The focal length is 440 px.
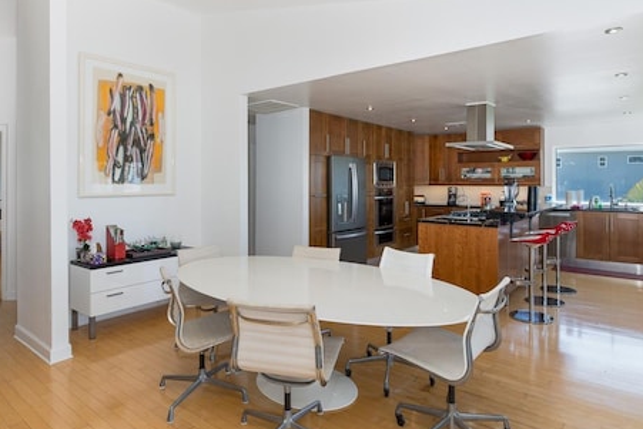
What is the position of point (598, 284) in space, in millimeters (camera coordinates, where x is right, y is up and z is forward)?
(3695, -921, 5941)

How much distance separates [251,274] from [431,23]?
7.80 ft

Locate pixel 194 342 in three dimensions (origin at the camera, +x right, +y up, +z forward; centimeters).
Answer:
(-74, -74, 265)

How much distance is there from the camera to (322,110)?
6.04 metres

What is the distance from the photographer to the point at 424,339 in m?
2.61

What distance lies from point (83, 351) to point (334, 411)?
7.26 feet

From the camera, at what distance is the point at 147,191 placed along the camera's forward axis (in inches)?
182

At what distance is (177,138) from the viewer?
4904 millimetres

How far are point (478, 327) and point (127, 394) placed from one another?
2236 mm

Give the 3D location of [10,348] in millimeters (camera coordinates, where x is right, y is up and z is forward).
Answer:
(-2542, -1086, 3733)

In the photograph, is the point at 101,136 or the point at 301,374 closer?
the point at 301,374

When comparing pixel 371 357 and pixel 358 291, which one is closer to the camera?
pixel 358 291

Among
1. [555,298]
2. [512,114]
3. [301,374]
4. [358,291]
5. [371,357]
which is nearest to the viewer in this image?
[301,374]

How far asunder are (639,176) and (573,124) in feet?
4.20

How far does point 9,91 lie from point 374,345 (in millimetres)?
5441

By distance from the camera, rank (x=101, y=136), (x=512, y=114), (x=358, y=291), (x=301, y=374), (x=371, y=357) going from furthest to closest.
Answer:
(x=512, y=114), (x=101, y=136), (x=371, y=357), (x=358, y=291), (x=301, y=374)

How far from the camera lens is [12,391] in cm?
298

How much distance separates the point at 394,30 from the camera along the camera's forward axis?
3.62 metres

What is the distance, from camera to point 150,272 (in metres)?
4.24

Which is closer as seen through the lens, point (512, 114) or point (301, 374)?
point (301, 374)

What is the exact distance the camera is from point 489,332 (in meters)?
2.36

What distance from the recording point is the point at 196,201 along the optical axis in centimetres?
516

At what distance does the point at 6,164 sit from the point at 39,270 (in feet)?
8.34
